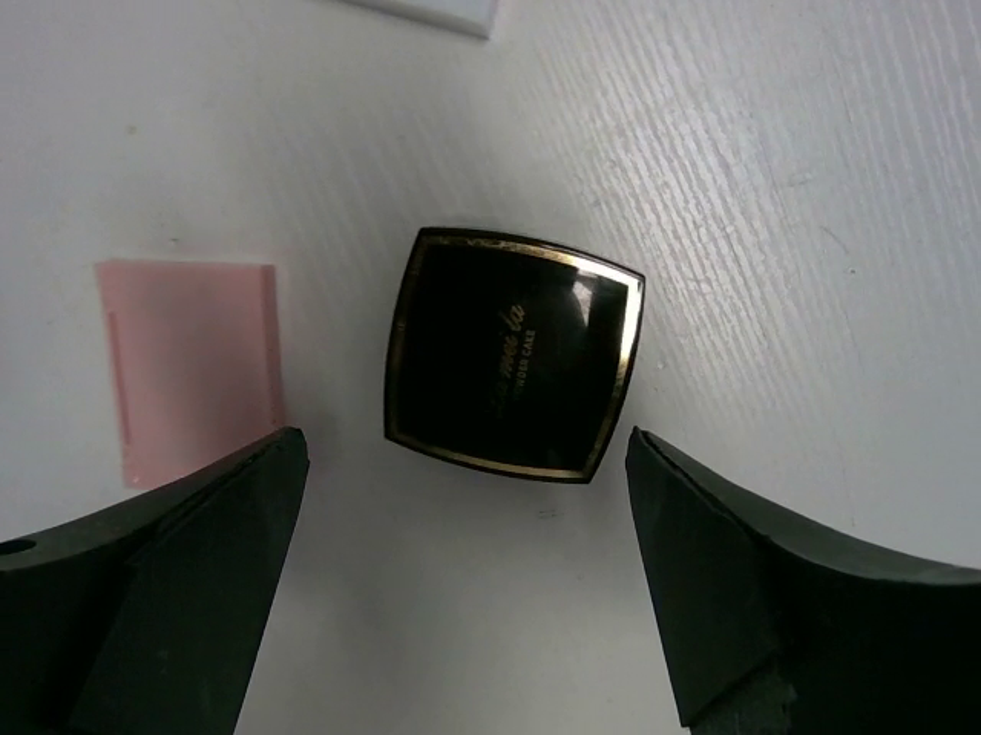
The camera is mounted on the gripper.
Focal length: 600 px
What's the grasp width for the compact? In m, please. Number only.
0.065

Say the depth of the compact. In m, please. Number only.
0.160

